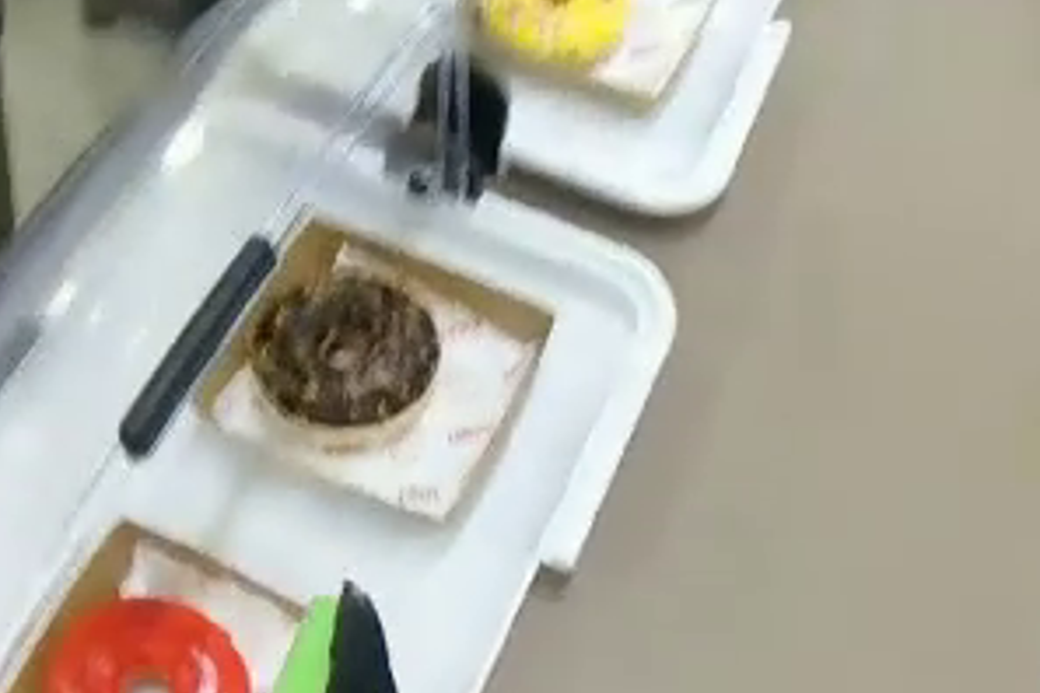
Query: Hooking the chocolate donut at (348, 351) and towing it rightward across the picture would take it which way, away from the centre or toward the centre?
Result: Toward the centre
Query: Should the operator aim the camera further right or left to frame the chocolate donut at (348, 351) in the middle?
Result: Left
